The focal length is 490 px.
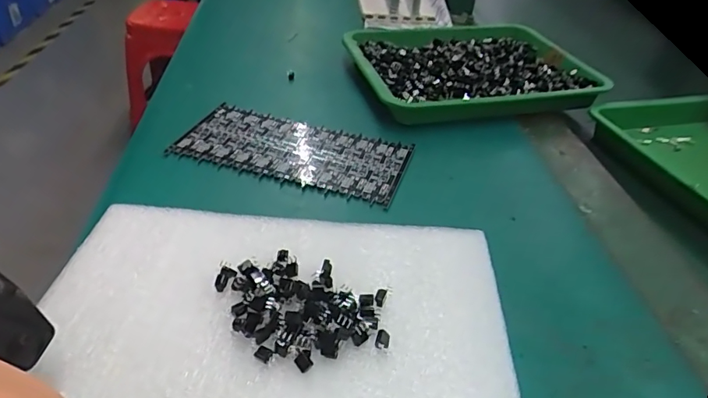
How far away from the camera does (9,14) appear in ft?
7.569

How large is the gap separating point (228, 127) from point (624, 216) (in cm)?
29.0

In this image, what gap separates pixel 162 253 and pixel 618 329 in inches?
9.39

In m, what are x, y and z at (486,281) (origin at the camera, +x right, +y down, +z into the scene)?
(0.068, 0.042, 0.250)

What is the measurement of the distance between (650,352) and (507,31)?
0.401 m

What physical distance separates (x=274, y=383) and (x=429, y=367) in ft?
0.217

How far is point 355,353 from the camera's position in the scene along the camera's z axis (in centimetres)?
21.5

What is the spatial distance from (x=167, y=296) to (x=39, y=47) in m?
2.756

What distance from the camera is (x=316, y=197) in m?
0.322

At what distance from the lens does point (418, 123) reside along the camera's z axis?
399mm

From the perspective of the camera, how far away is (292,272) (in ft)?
0.812

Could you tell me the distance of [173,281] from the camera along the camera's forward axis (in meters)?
0.245

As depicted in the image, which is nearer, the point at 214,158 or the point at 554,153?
the point at 214,158

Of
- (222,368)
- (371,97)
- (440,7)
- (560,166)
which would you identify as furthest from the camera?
(440,7)

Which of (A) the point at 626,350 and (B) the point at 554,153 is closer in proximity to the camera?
(A) the point at 626,350

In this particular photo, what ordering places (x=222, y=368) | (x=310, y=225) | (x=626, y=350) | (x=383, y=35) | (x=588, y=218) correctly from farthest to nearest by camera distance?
1. (x=383, y=35)
2. (x=588, y=218)
3. (x=310, y=225)
4. (x=626, y=350)
5. (x=222, y=368)

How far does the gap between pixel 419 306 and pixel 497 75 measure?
27.6 cm

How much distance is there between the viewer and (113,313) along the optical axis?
0.228 meters

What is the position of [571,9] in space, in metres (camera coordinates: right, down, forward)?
(0.426, -0.369, 0.953)

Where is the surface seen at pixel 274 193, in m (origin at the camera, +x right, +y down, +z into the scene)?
(-0.053, -0.004, 0.326)

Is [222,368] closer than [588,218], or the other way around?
[222,368]

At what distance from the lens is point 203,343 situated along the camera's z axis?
21.7cm

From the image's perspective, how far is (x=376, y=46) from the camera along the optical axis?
47.7cm
